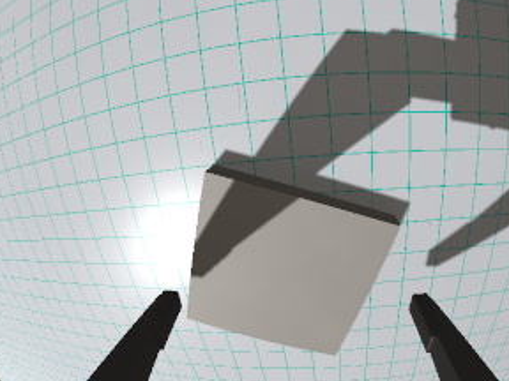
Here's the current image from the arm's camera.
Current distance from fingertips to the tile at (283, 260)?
I'd put it at 17 mm.

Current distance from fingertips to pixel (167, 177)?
I'd put it at 69 mm.

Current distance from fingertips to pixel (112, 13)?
I'd put it at 133 mm.

